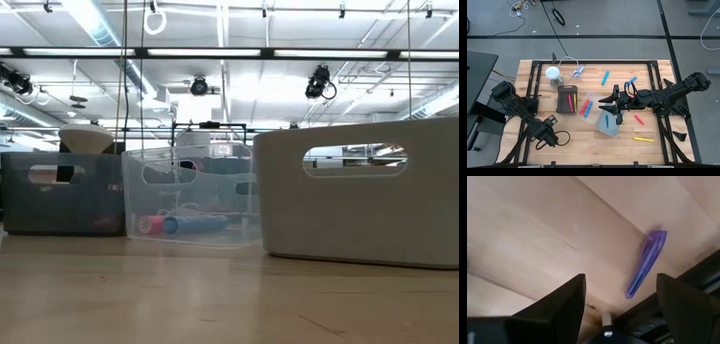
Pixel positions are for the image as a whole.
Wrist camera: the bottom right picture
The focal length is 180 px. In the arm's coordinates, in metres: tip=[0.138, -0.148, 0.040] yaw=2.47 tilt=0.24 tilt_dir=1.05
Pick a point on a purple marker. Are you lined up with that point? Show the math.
Purple marker: at (647, 264)
Spot straight below the gripper: (616, 239)
Offset right in the image ≈ 0.030 m
Offset up in the image ≈ -0.028 m
Image right, in the arm's axes = (cos(yaw), sin(yaw)) = (cos(2.47), sin(2.47)) = (-0.783, 0.622)
Image up, in the arm's axes = (-sin(yaw), cos(yaw)) = (-0.622, -0.783)
Move = offset right · image right + offset up · image up = 0.030 · (-0.783, 0.622) + (-0.028) · (-0.622, -0.783) = (-0.006, 0.041) m
Goal = tip + move = (0.138, -0.148) + (-0.006, 0.041) = (0.132, -0.107) m
Length of the move = √((-0.006)² + 0.041²) = 0.041 m
Lined up (within 0.02 m)? 0.041 ≥ 0.02, so no
